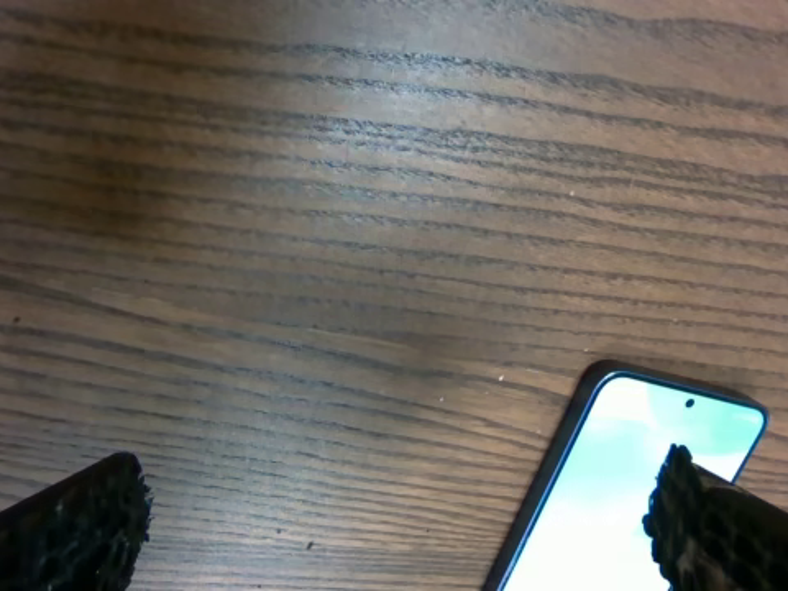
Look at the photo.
how far left-right is the phone relative to the hand
Options: 6 cm to the left | 6 cm to the right
6 cm to the right
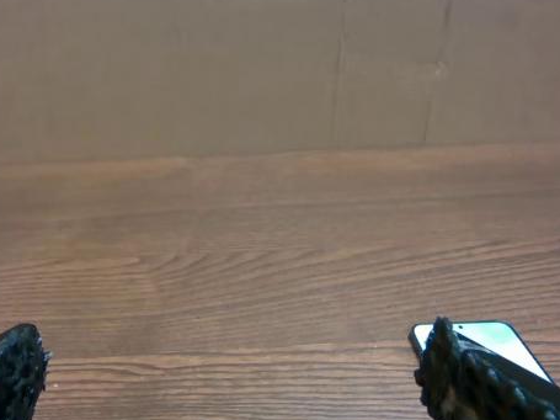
how far left-right is the phone relative to the hand
Options: 19 cm to the right | 19 cm to the left
19 cm to the right
